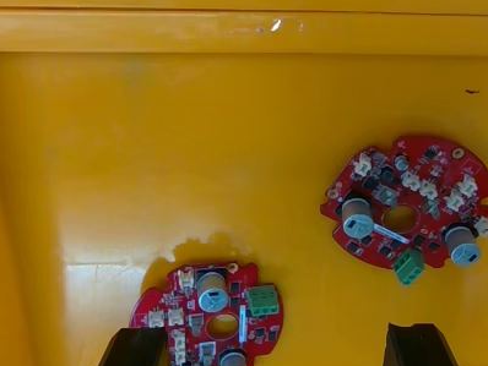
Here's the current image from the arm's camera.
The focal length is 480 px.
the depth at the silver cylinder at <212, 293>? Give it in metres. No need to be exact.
0.26 m
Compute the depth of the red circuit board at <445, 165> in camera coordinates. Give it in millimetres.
253 mm
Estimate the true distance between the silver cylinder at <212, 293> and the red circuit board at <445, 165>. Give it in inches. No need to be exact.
6 in
